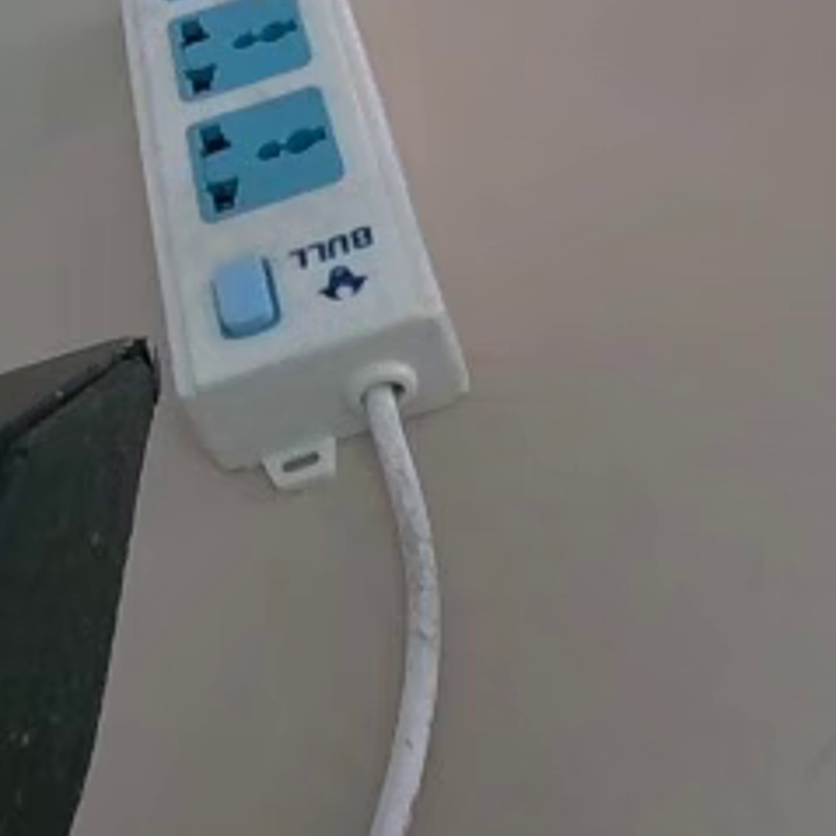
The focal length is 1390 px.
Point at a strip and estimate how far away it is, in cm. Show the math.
Location: (271, 169)
Endpoints: (152, 218), (389, 143)
Size in pixels = √((389 - 152)² + (218 - 143)²) = 249 px
Physical size ≈ 5.0 cm
Distance from the camera = focal length · physical size / size in pixels = 1390 · 5.0 / 249 = 27.9 cm
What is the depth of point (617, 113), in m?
0.34
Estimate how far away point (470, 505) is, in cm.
27.8
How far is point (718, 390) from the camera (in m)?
0.29
